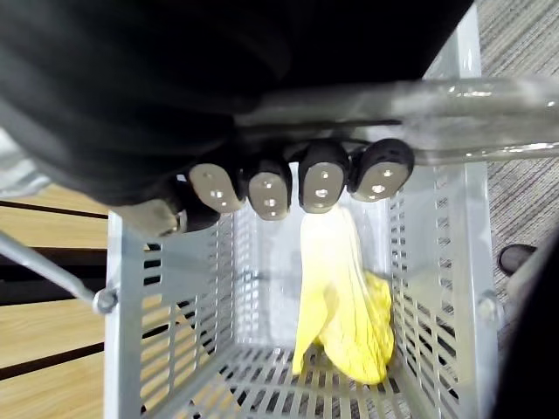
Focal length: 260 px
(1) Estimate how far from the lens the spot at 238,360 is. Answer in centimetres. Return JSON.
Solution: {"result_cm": 31.4}
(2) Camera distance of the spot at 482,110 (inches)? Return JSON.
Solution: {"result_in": 2.8}
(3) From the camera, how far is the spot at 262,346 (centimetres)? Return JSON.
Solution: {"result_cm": 34.6}
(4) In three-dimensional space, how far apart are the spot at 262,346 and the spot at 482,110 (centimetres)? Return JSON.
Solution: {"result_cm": 34.5}
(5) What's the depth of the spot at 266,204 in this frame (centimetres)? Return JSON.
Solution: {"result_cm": 9.3}
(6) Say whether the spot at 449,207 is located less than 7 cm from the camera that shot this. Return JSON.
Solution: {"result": false}
